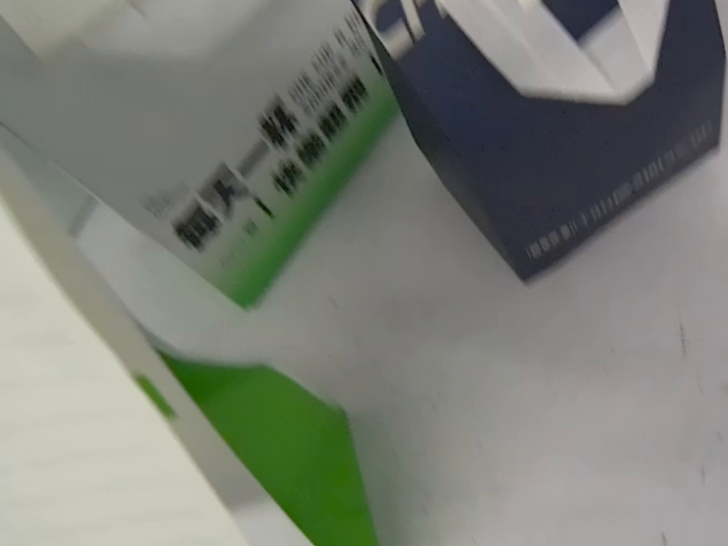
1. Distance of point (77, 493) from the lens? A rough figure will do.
171 millimetres
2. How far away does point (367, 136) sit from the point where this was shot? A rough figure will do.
405 millimetres
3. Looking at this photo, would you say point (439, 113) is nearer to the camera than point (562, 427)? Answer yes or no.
Yes
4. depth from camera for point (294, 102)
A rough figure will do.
367 millimetres
